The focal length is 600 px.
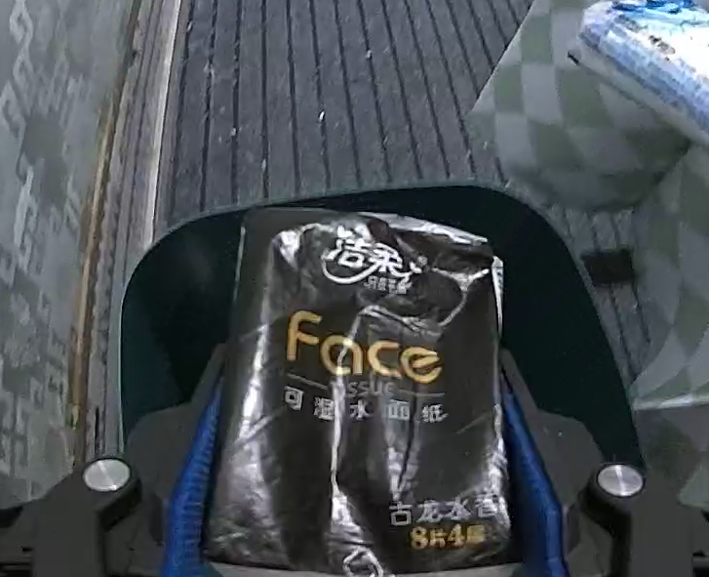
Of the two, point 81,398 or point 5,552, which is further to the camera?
point 81,398

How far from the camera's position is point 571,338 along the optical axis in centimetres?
29.5

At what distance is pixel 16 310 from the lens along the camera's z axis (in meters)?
0.283

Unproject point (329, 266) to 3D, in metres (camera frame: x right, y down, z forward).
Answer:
(-0.005, -0.004, 0.118)

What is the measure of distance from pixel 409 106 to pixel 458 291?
608 millimetres

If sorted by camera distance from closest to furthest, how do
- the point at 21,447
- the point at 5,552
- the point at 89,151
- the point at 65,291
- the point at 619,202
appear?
1. the point at 5,552
2. the point at 21,447
3. the point at 619,202
4. the point at 65,291
5. the point at 89,151

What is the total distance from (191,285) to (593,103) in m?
0.225

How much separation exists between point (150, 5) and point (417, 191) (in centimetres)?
46.0

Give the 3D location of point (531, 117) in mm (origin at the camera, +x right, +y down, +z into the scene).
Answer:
(98, -92, 310)

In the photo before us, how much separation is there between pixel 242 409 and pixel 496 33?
78.9cm

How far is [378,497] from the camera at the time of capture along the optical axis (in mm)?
95

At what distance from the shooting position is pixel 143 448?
90 millimetres

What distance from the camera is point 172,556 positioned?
7.3 cm

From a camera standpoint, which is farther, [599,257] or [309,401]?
[599,257]

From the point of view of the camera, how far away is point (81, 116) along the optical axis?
39.3 cm

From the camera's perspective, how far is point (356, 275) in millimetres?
118

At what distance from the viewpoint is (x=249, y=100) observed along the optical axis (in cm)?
66.8

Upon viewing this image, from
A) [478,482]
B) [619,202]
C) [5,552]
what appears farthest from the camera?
[619,202]

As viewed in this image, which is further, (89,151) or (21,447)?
(89,151)

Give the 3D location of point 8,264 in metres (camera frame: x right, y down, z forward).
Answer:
(-0.180, -0.008, 0.275)

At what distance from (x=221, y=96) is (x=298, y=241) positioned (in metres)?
0.604

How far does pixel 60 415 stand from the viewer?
33.8cm
